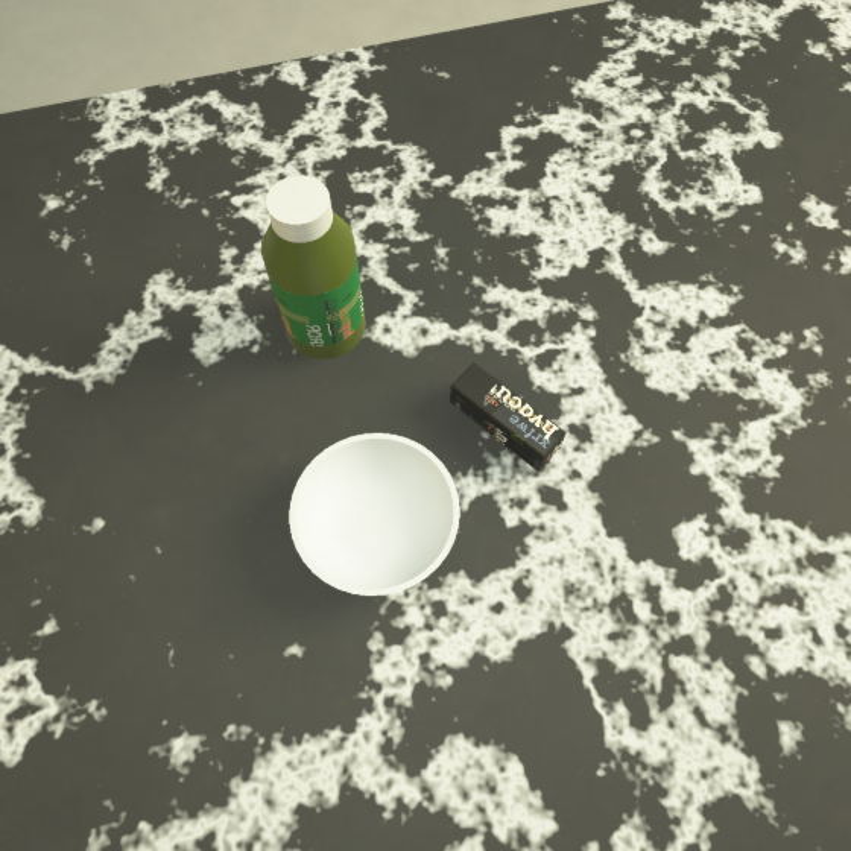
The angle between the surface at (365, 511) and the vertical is 90°.
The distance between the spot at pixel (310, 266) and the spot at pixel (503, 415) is 0.13 meters.
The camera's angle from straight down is 25°.
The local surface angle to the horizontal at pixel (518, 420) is 0°.
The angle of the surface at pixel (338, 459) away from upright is 31°.
